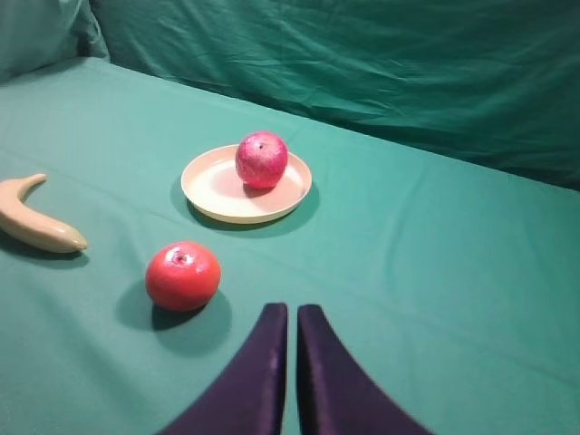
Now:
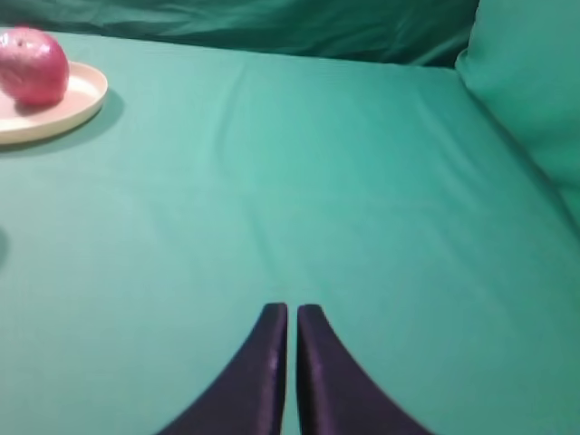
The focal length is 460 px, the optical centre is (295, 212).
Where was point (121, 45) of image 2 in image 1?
[323, 130]
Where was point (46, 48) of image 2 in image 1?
[277, 151]
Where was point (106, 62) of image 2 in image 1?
[310, 147]
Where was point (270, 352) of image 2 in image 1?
on the gripper
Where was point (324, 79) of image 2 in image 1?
[498, 196]
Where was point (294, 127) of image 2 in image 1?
[460, 248]
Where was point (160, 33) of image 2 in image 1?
[356, 120]
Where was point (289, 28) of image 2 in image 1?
[473, 136]
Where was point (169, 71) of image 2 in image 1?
[358, 164]
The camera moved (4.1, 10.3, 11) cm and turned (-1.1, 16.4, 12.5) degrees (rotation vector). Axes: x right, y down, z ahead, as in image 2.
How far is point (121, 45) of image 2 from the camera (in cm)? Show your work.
In image 1: (323, 130)
Lens distortion: small
With the camera's turn undone = (323, 130) rotated by (1.1, -16.4, -12.5) degrees = (170, 129)
Parallax in y = 129 − 45 = 84 px
Pixels from centre = 129 − 212 = -83 px
Depth = (focal length × move down − pixels from centre × move ahead) ÷ parallax = (460 × 10.3 − (-83) × 11) ÷ 84 = (4738 − (-913)) ÷ 84 = 5651 ÷ 84 = 67.3 cm
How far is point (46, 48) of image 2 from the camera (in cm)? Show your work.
In image 1: (277, 151)
Lens distortion: small
With the camera's turn undone = (277, 151) rotated by (1.1, -16.4, -12.5) degrees = (126, 159)
Parallax in y = 159 − 48 = 111 px
Pixels from centre = 159 − 212 = -53 px
Depth = (focal length × move down − pixels from centre × move ahead) ÷ parallax = (460 × 10.3 − (-53) × 11) ÷ 111 = (4738 − (-583)) ÷ 111 = 5321 ÷ 111 = 47.9 cm
